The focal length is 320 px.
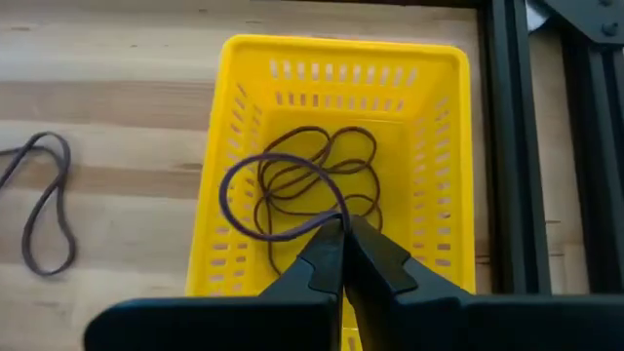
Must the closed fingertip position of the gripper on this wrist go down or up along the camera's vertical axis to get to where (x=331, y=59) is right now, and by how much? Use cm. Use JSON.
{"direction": "up", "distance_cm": 7.5}

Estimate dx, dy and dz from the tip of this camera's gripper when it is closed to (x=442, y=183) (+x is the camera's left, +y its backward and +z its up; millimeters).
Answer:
(-49, -43, 15)

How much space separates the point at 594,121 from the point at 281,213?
0.191 meters

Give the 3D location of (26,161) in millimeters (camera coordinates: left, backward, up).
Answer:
(183, -196, 9)

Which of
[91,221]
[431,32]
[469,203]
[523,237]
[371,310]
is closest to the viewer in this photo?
[371,310]

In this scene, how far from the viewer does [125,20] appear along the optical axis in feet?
0.704

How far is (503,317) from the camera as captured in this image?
35 mm

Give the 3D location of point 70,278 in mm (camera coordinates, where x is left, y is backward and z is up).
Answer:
(144, -182, -60)

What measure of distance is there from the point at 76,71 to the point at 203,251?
16.9 centimetres

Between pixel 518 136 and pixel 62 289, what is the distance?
0.907ft

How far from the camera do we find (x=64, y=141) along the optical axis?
0.198 meters

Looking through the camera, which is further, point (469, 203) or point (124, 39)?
point (124, 39)

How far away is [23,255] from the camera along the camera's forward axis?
18.5cm

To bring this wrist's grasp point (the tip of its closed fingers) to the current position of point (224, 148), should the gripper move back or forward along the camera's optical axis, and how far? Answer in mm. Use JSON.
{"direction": "forward", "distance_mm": 36}

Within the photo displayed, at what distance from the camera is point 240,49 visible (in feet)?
0.487

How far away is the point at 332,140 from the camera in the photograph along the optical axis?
0.193 metres

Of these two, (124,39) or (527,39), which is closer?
(527,39)

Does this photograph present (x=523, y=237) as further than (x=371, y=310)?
Yes

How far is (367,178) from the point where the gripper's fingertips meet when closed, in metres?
0.085

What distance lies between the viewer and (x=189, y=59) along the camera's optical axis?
209 millimetres

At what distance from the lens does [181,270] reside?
0.599ft

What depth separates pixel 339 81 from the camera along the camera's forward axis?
0.169 meters

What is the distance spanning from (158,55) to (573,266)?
0.944ft

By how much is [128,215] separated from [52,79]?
0.356 feet

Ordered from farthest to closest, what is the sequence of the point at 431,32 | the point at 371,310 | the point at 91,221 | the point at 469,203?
1. the point at 431,32
2. the point at 91,221
3. the point at 469,203
4. the point at 371,310

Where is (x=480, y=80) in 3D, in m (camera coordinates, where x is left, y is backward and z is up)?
(-0.105, -0.205, 0.062)

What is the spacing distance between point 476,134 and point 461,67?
0.218 feet
